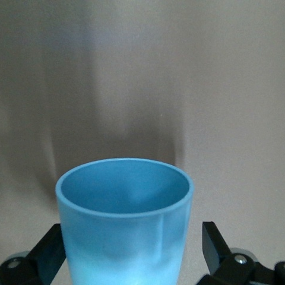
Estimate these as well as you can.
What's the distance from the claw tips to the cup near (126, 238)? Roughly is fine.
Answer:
6 cm.
